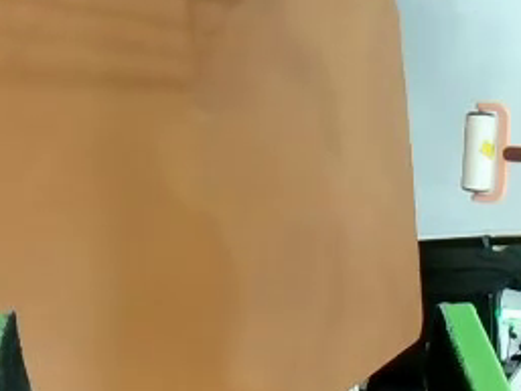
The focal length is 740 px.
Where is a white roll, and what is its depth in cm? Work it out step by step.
Position in the image: (483, 126)
Opposite edges: (480, 112), (480, 191)
Size in the image = 191 - 112 = 79 px
Actual size ~ 10.8 cm
Distance from the camera = focal length * actual size / size in the image = 740 * 10.8 / 79 = 101.2 cm
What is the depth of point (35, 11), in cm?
55.8
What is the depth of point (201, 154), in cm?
72.2
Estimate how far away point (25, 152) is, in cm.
53.5
